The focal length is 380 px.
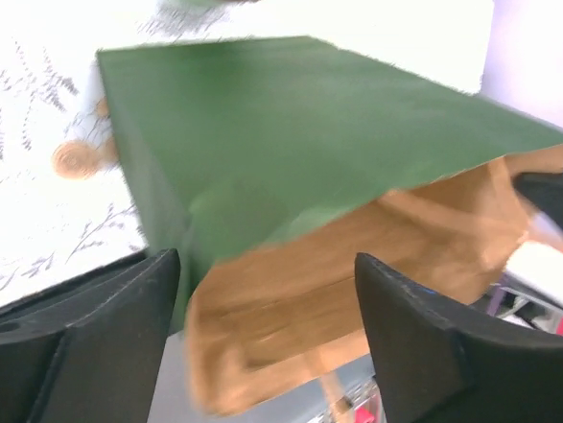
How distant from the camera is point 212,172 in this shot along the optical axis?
0.16 m

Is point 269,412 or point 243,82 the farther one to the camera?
point 269,412

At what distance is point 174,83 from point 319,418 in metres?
0.74

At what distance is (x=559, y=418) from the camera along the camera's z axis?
0.05m

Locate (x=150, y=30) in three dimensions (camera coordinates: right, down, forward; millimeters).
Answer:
(-119, -164, 336)

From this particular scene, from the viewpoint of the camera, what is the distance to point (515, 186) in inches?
9.26

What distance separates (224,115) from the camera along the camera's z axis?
0.21m

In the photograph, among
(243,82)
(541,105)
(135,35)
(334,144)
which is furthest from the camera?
(541,105)

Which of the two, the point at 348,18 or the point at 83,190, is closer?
the point at 83,190

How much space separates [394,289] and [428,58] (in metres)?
0.55

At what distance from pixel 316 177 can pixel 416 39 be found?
0.47m

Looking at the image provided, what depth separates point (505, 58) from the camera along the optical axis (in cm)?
63.3

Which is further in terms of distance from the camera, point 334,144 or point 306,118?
point 306,118

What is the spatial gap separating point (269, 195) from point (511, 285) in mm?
761

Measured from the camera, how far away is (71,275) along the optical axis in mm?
375

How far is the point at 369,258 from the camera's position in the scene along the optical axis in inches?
5.38

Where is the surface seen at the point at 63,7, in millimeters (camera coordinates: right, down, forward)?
(-175, -164, 295)

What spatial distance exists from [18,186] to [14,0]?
14.8 centimetres

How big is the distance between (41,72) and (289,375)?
0.30m

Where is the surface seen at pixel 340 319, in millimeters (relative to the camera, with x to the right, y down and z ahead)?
(37, 68, 238)

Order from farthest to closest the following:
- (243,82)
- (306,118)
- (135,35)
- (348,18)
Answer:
(348,18), (135,35), (243,82), (306,118)

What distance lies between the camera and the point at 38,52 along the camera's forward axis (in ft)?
0.97

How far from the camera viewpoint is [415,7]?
0.51 meters
